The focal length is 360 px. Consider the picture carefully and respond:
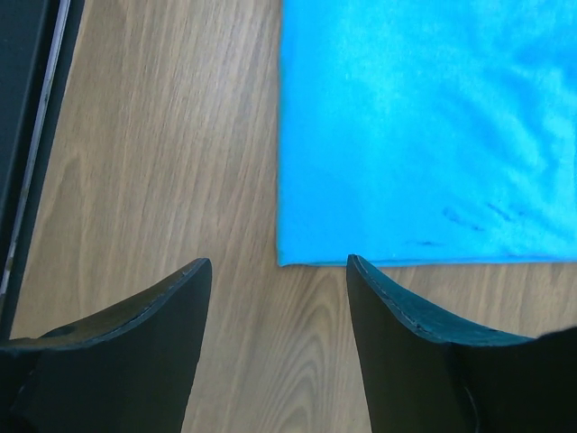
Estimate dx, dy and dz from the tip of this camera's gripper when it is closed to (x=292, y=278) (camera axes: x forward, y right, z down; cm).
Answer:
(7.0, 0.7, 1.7)

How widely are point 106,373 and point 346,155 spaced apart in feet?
0.57

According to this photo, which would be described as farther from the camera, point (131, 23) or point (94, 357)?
point (131, 23)

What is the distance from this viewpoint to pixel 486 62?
20.6 centimetres

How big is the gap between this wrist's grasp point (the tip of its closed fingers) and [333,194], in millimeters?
77

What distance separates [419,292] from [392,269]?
0.02 m

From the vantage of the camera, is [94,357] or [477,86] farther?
[477,86]

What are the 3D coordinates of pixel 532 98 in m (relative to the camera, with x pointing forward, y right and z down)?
(0.203, 0.139, -0.069)

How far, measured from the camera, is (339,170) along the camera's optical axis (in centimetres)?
21.1

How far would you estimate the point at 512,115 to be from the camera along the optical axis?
205mm

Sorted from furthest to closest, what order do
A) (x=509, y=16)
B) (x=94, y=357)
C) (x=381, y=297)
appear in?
1. (x=509, y=16)
2. (x=381, y=297)
3. (x=94, y=357)

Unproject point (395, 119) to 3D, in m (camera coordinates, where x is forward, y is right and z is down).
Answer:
(0.210, 0.062, -0.059)

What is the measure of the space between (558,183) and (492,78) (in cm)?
7.2

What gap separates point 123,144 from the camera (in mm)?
218

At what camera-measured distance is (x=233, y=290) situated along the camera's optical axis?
0.22 meters

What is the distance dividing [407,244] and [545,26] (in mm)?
147

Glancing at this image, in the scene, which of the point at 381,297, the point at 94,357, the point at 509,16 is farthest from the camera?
the point at 509,16

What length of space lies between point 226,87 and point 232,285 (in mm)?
121

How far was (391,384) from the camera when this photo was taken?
86mm

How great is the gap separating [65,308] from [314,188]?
17.3cm

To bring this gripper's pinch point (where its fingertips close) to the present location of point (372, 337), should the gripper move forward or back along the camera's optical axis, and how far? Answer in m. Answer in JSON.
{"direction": "back", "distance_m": 0.044}

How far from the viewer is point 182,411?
0.365 feet

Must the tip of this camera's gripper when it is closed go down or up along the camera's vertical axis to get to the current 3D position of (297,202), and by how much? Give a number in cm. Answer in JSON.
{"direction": "up", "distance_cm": 2.9}

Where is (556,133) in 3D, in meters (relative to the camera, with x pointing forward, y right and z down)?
(0.203, 0.154, -0.049)

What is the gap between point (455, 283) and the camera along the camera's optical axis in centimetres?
21.7

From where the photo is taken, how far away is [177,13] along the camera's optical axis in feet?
0.70
